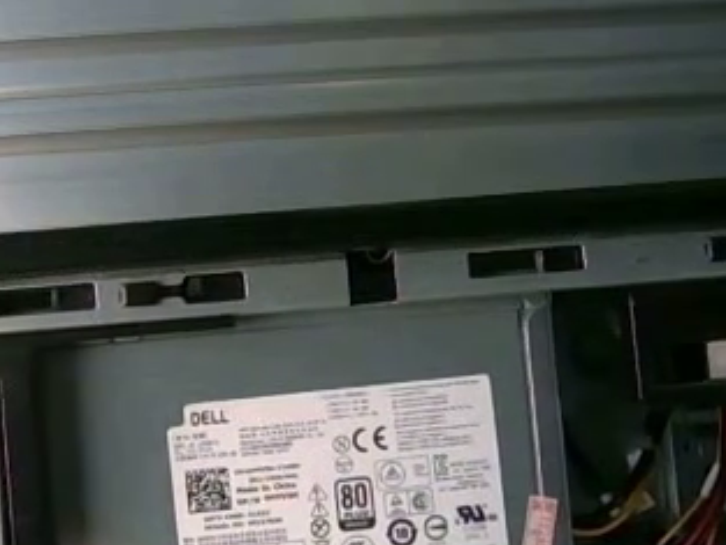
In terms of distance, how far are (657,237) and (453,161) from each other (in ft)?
0.593

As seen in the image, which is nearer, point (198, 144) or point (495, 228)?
point (495, 228)

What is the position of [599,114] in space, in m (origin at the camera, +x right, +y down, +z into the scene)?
(0.098, -0.065, 0.415)

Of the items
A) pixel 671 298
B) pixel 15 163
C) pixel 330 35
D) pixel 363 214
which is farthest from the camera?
pixel 330 35

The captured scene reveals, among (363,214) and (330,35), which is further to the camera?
(330,35)

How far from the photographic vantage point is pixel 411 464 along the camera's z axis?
0.218 metres

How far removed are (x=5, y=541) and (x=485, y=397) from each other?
116 millimetres

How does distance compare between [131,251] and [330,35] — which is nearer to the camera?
[131,251]

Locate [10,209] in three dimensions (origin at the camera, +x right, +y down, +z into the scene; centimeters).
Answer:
(-14.3, -2.6, 36.3)

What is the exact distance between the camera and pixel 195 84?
385mm

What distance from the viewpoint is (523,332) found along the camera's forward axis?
22.8 cm

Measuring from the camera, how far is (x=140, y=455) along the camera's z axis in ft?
0.675

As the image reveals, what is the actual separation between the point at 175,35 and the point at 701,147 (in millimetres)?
227

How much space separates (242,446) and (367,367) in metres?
0.035

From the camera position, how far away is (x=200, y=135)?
382 millimetres

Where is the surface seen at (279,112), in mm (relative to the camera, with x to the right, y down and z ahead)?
(-36, -66, 389)

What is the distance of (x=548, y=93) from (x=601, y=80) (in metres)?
0.024

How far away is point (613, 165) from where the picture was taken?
413 millimetres

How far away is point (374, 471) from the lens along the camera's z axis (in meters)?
0.216

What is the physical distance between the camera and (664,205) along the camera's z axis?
0.746ft

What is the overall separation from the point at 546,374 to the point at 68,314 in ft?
0.372

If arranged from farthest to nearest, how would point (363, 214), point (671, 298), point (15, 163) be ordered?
point (15, 163), point (671, 298), point (363, 214)

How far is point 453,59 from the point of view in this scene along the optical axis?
1.335ft
